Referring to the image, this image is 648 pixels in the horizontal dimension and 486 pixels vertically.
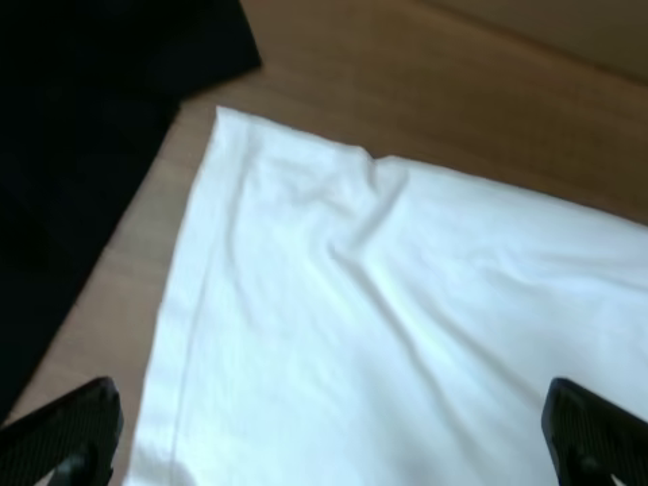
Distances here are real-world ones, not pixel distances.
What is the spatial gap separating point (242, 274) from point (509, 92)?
24.0 cm

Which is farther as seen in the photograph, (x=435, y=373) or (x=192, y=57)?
(x=192, y=57)

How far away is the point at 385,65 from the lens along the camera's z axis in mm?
329

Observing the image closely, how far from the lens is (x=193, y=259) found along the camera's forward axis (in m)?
0.308

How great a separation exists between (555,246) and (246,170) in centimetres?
22.9

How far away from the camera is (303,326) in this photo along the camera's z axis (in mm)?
301

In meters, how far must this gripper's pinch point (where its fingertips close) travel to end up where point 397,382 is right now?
0.215

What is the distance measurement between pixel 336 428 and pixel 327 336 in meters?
0.061

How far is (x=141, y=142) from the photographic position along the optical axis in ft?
1.040

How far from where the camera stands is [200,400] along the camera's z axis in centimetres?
29.4

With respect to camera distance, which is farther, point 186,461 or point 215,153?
point 215,153

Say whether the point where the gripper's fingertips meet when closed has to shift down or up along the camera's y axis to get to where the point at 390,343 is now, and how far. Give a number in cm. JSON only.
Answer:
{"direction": "down", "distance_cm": 3.5}

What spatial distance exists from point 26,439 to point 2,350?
0.286m

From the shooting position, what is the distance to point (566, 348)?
29.9cm

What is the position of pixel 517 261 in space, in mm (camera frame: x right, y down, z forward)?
(138, 13, 308)

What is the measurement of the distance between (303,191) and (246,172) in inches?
1.70

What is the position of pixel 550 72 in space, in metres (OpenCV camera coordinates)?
(0.173, -0.131, 0.329)

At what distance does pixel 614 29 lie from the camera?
0.283 meters

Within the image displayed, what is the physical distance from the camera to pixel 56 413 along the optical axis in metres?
0.076

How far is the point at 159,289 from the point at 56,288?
70 millimetres

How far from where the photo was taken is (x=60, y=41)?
0.302m

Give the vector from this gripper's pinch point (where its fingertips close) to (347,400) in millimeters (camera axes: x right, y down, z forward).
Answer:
(14, 72, 199)

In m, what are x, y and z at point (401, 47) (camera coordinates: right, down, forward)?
(0.059, -0.149, 0.332)

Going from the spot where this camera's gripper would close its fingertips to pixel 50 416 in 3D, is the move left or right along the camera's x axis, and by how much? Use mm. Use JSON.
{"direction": "left", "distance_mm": 48}
